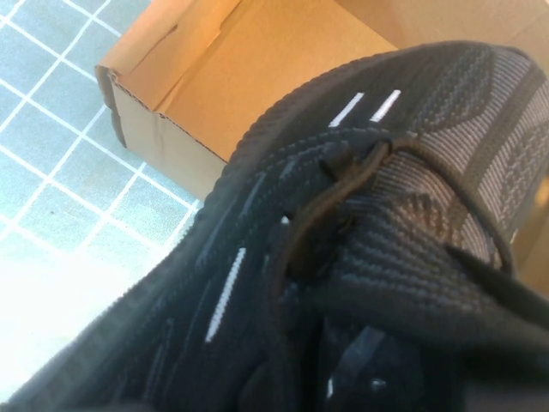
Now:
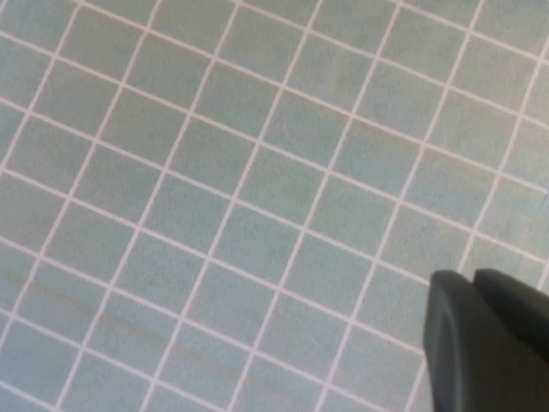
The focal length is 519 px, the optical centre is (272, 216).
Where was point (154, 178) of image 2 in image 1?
out of view
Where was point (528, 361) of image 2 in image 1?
on the gripper
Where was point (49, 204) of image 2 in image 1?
out of view
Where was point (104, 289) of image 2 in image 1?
out of view
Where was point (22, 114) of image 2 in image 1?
out of view
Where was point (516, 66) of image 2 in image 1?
out of view
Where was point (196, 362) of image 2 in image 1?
out of view
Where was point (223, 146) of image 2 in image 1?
out of view
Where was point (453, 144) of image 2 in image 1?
out of view
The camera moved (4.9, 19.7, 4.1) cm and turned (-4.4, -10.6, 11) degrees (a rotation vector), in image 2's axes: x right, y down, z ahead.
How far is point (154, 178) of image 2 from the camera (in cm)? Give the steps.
Same point in image 1: out of view, so can't triangulate
Estimated depth: about 33.4 cm
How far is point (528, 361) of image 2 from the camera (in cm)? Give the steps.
Same point in image 1: it moves with the camera, so can't triangulate
Estimated depth: about 4.8 cm
